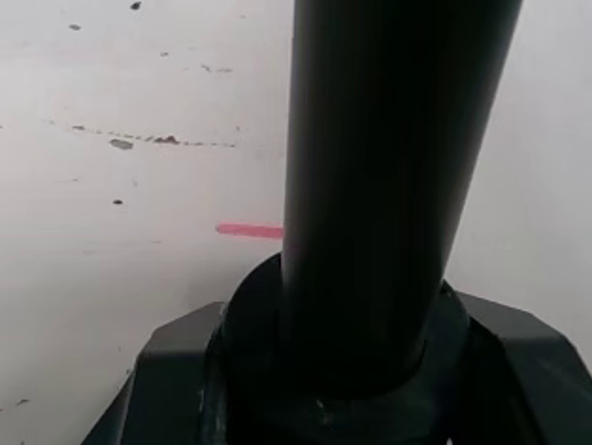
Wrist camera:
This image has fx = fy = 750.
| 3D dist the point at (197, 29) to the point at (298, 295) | 3.8 inches |
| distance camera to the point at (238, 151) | 5.2 inches |
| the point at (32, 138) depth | 5.1 inches |
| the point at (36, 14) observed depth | 6.1 inches |
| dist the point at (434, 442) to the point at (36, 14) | 4.8 inches |
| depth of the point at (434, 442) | 3.0 inches |
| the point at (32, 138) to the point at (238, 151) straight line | 1.4 inches |
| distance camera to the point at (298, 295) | 2.8 inches |
